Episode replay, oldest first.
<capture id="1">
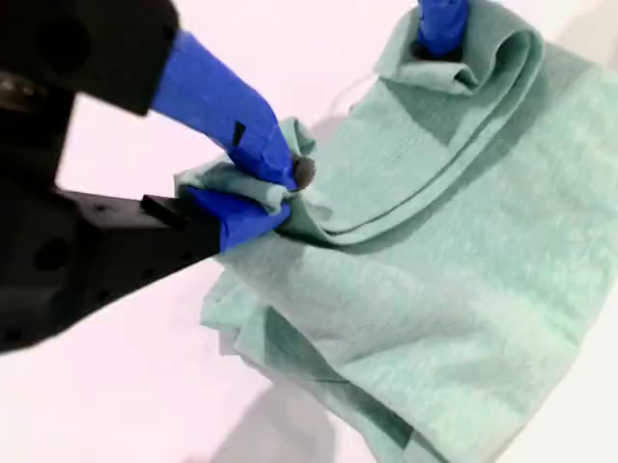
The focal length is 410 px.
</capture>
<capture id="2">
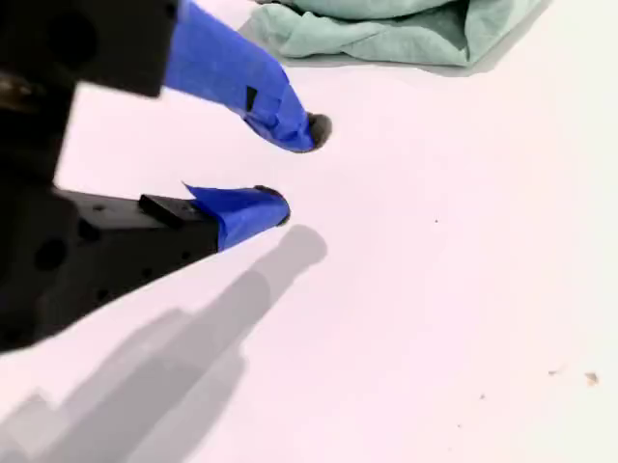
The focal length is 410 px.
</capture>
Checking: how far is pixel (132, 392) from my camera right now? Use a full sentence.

The z-distance from the camera to pixel (132, 392) is 0.140 metres.

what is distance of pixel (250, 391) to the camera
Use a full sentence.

From the lens, pixel (250, 391) is about 0.128 metres away.

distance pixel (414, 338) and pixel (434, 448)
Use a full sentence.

Between pixel (414, 338) and pixel (434, 448), the distance is 0.030 metres.

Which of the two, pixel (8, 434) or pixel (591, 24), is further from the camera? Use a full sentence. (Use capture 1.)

Measured from the camera, the farther of pixel (8, 434) and pixel (591, 24) is pixel (8, 434).

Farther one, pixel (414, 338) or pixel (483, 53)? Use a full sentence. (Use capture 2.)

Of pixel (414, 338) and pixel (483, 53), the camera is farther from pixel (483, 53).

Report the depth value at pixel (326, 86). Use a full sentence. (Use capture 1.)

The z-distance from the camera to pixel (326, 86) is 0.260 metres.

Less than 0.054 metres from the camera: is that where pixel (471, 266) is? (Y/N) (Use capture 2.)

N

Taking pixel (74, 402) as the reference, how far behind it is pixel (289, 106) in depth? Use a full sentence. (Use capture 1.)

Subtracting the depth of pixel (74, 402) from that of pixel (289, 106) gives 0.047 metres.

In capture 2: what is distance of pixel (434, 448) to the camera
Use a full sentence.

Relative to the camera, pixel (434, 448) sits at a depth of 0.104 metres.

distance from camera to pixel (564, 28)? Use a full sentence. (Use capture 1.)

Along the camera's viewing axis, pixel (564, 28) is 0.203 metres out.

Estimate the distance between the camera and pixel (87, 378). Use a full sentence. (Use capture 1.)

The scene depth at pixel (87, 378) is 0.224 metres.

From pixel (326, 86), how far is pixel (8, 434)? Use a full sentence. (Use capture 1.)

The distance of pixel (326, 86) from pixel (8, 434) is about 0.277 metres.

